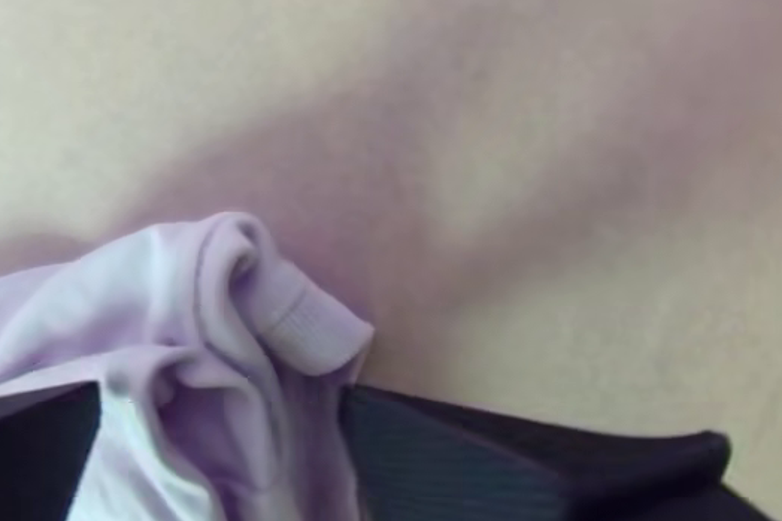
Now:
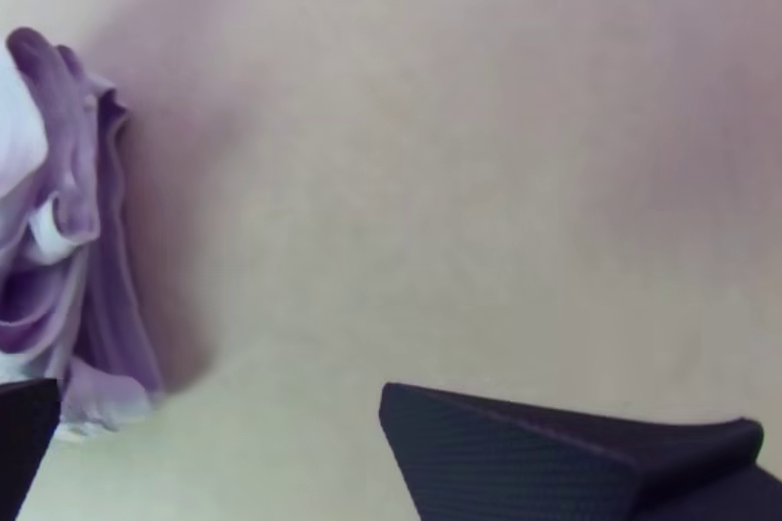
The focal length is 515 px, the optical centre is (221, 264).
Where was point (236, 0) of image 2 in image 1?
[4, 202]
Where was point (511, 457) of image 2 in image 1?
on the gripper
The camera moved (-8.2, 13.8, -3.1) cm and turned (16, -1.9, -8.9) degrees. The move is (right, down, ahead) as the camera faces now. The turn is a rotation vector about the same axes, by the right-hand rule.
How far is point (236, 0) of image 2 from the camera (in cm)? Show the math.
Same point in image 1: (4, 202)
Lens distortion: too large to triangulate
Estimated depth ≈ 21.5 cm
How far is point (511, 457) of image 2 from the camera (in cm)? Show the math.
Same point in image 1: it moves with the camera, so can't triangulate
Estimated depth ≈ 6.1 cm
